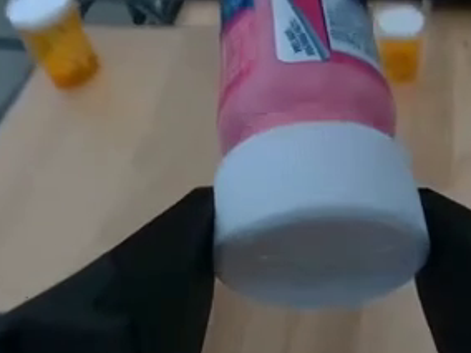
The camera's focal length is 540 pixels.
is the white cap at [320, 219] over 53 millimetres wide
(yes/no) no
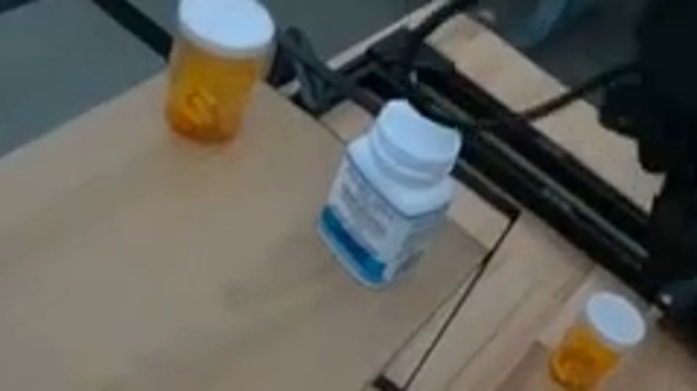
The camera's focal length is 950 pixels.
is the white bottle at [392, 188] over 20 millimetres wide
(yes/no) yes
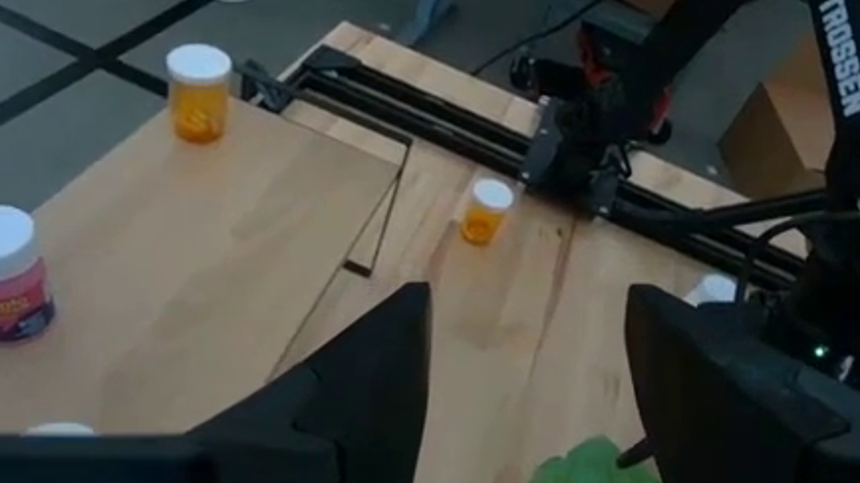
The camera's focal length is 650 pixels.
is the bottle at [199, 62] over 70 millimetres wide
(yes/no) no
